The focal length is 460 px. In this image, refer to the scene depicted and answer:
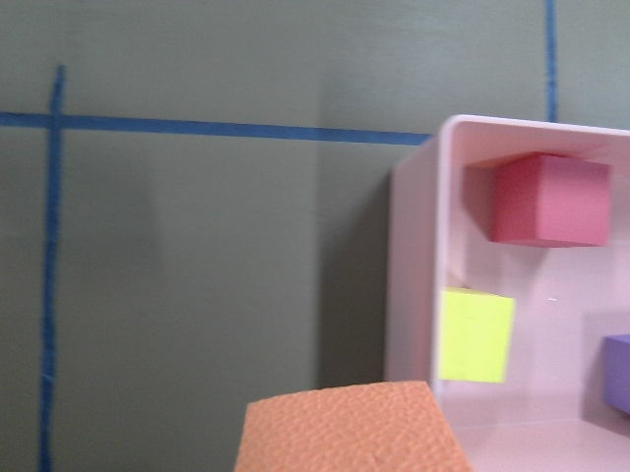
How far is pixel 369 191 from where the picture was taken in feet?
1.216

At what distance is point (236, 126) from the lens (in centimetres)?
34.9

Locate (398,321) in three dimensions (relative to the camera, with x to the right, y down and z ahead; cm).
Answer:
(6.2, 6.2, 34.3)

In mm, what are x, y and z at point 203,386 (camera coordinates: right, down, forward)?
(-84, 111, 342)

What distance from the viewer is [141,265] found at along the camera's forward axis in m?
0.333

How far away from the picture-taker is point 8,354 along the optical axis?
1.028 feet

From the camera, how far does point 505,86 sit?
15.73 inches

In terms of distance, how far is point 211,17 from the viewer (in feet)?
1.135

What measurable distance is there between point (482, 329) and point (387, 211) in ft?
0.382

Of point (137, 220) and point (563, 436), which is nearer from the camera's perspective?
point (137, 220)

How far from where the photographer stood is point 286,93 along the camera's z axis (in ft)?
1.173

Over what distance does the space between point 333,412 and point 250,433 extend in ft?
0.084

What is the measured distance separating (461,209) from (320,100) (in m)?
0.148

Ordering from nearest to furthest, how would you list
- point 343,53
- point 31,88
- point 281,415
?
point 281,415
point 31,88
point 343,53

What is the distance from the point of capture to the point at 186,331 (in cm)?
33.9

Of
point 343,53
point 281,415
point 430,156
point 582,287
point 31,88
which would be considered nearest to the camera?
point 281,415

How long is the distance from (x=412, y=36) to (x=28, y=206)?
323 millimetres

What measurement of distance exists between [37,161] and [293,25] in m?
0.214

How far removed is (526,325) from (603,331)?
8.2 cm

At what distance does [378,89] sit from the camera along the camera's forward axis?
37.4 centimetres

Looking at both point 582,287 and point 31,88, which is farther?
point 582,287

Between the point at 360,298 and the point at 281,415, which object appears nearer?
the point at 281,415

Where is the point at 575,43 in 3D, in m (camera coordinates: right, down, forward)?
(0.237, -0.178, 0.416)
